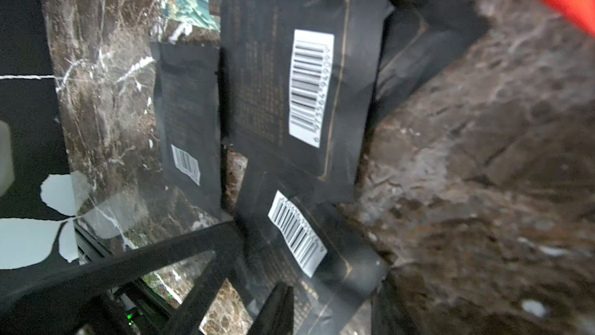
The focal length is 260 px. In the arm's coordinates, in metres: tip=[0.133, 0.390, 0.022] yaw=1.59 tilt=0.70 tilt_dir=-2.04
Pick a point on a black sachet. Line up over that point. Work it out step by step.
Black sachet: pixel (299, 238)
Going straight down, the gripper lands at: (346, 275)
Gap right in the image ≈ -0.024 m
Gap up in the image ≈ 0.007 m
Image right, in the arm's axes = (cos(yaw), sin(yaw)) = (cos(1.59), sin(1.59)) = (-0.019, 1.000)
Image up, in the arm's axes = (-sin(yaw), cos(yaw)) = (-1.000, -0.019)
Move = gap right · image right + gap up · image up = -0.024 · (-0.019, 1.000) + 0.007 · (-1.000, -0.019) = (-0.007, -0.024) m
New position = tip + move = (0.133, 0.390) + (-0.007, -0.024) = (0.126, 0.366) m
Distance to move = √((-0.007)² + (-0.024)²) = 0.025 m
Already lined up (within 0.02 m)? 0.025 ≥ 0.02, so no
